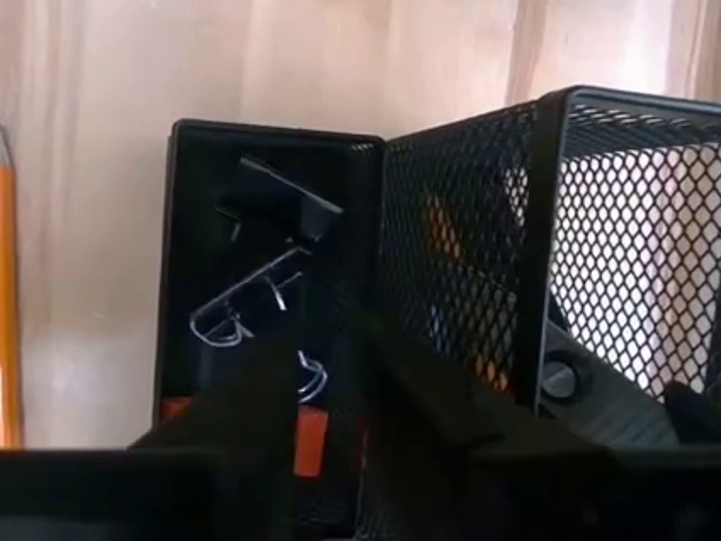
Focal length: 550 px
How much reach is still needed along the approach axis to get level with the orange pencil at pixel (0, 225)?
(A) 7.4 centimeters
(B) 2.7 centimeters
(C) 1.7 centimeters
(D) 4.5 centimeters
(D)
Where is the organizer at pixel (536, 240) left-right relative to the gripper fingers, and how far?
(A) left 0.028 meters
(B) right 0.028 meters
(B)
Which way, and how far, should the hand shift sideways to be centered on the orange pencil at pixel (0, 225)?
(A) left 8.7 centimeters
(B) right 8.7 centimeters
(A)
